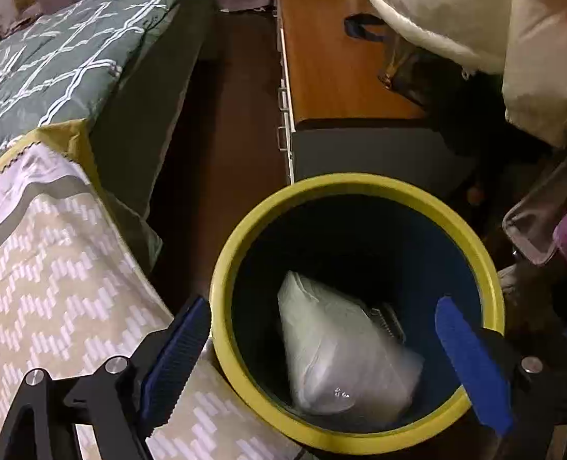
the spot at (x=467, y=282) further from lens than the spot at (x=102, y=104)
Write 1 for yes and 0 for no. 0
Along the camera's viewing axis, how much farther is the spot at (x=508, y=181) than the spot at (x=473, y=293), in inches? 7.4 in
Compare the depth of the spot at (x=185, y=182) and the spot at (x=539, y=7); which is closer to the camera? the spot at (x=539, y=7)
